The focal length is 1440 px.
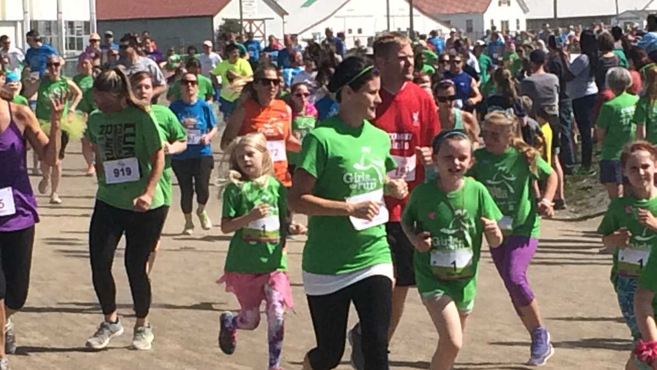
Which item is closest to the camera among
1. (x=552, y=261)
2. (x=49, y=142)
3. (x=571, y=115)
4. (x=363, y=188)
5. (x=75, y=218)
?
(x=363, y=188)

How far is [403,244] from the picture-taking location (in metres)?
8.07

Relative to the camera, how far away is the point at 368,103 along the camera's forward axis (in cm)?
683

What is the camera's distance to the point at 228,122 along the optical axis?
11500 mm

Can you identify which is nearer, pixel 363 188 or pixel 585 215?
pixel 363 188

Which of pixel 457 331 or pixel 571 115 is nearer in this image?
pixel 457 331

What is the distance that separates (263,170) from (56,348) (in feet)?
6.83

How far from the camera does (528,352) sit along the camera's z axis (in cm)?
940

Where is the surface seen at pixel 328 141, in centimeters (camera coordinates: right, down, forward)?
(0, -20, 677)

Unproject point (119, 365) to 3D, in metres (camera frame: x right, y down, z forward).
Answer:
(-1.31, 1.13, 9.05)

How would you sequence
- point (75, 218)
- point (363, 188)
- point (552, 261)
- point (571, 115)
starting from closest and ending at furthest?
point (363, 188), point (552, 261), point (75, 218), point (571, 115)

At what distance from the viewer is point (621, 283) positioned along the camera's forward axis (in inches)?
311

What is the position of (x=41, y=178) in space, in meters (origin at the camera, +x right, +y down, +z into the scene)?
(-4.20, -0.09, 21.06)

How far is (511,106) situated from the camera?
508 inches

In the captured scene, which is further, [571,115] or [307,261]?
[571,115]

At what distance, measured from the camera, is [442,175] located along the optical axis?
7492mm

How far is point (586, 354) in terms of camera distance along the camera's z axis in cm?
935

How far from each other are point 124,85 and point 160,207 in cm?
84

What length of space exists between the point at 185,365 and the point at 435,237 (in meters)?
2.29

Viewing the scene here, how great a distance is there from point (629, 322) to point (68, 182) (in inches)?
591

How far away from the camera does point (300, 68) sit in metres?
23.5

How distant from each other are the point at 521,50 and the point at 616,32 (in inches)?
310

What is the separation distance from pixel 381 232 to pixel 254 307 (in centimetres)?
193
